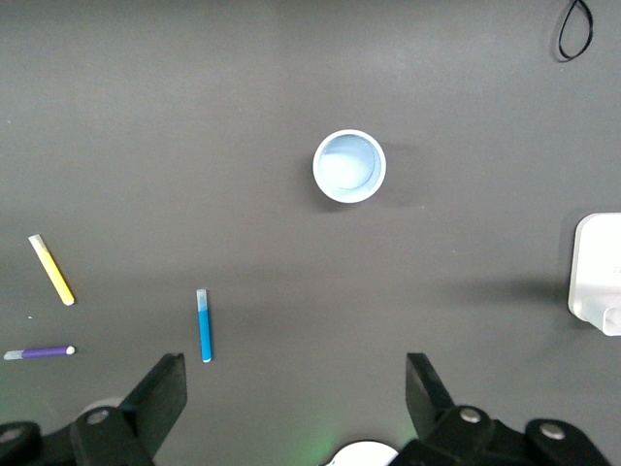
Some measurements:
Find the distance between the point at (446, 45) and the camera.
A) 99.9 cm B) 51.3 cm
B
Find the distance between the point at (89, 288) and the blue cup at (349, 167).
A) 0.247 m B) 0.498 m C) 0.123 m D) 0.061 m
B
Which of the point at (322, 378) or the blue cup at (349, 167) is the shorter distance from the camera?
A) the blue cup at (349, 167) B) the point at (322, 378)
A
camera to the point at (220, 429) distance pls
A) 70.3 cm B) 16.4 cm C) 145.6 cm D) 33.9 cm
A
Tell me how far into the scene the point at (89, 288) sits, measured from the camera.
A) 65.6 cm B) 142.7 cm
A
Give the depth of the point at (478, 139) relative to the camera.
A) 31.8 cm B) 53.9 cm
B
